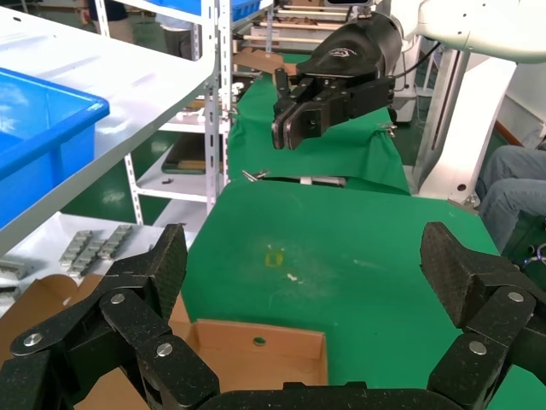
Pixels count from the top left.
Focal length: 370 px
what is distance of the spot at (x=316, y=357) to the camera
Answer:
Approximately 51 centimeters
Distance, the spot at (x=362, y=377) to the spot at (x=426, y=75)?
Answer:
Approximately 467 centimeters
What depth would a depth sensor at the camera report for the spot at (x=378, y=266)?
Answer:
Approximately 68 centimeters
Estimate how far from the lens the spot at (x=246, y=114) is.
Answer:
Approximately 135 centimeters
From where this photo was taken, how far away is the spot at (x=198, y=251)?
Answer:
Approximately 68 centimeters
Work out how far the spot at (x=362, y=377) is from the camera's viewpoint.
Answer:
Approximately 50 centimeters
